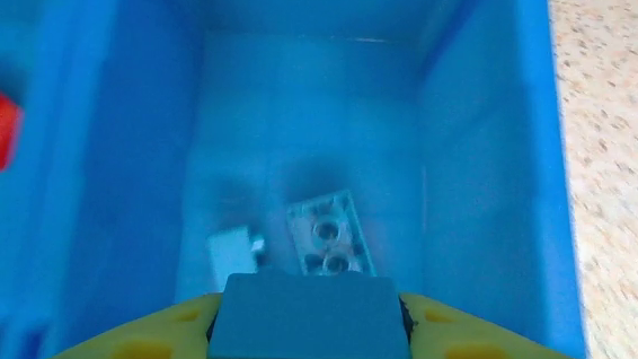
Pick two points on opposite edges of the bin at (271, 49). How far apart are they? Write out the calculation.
Physical size: about 16.0 cm
Edges: (21, 140), (557, 113)
Size in the image = sqrt((557 - 21)^2 + (140 - 113)^2) = 537 px
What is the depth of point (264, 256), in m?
0.22
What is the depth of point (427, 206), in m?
0.23
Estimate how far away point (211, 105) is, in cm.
24.5
